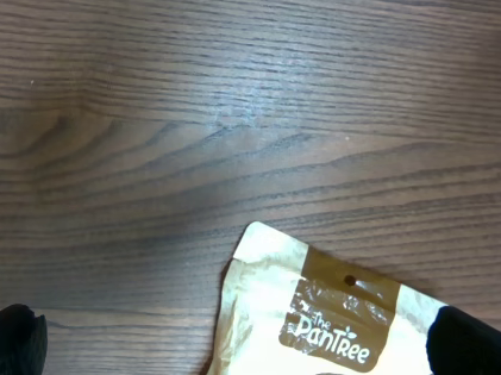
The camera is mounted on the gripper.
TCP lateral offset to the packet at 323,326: 6.4 centimetres right
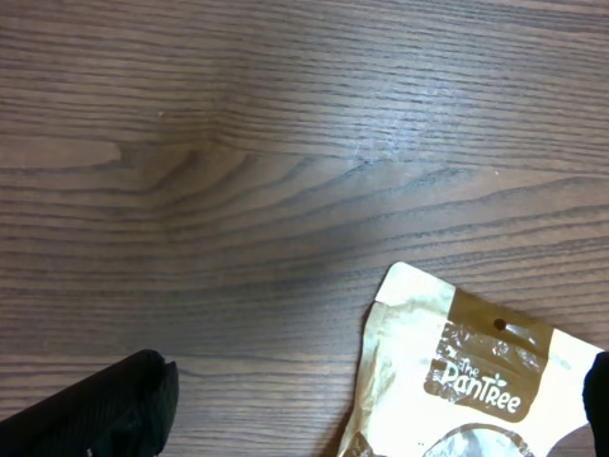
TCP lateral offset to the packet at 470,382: 6.2 centimetres right
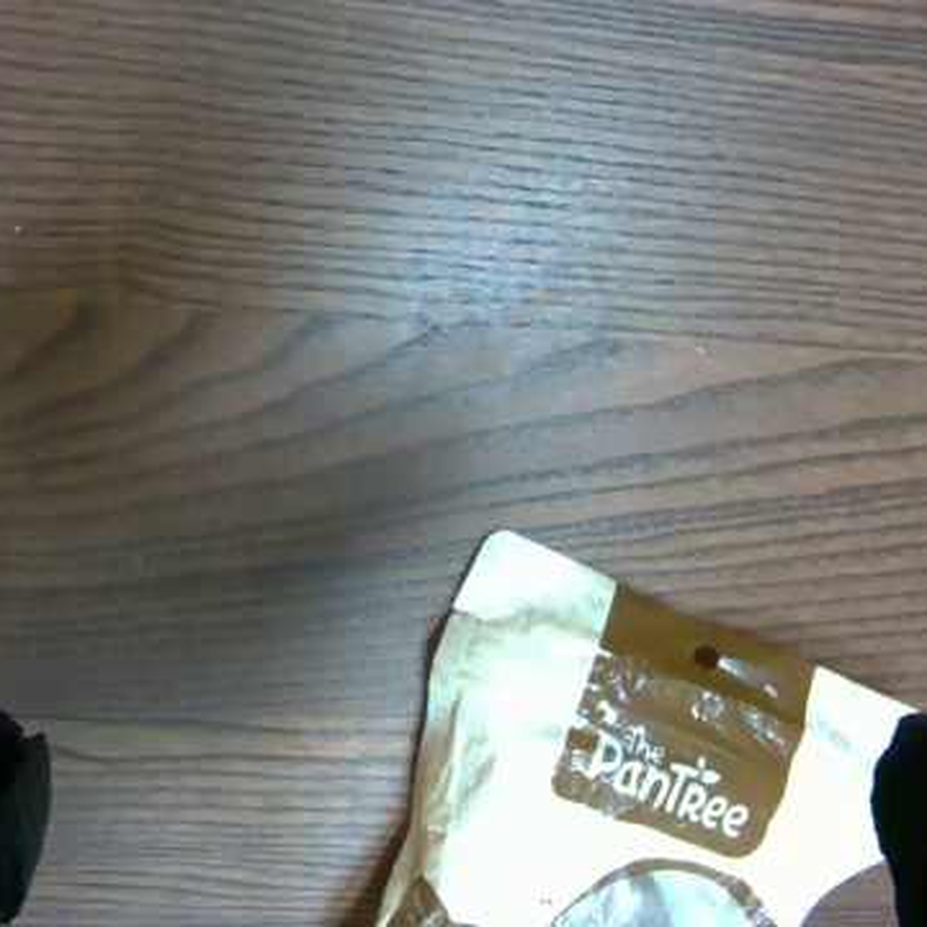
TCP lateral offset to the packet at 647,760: 6.4 centimetres right
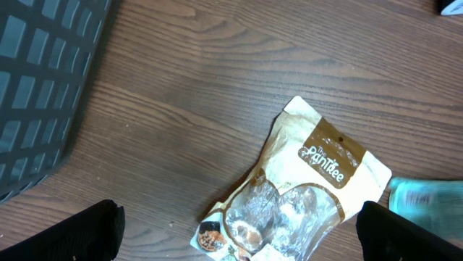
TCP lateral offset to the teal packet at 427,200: 25.3 centimetres right
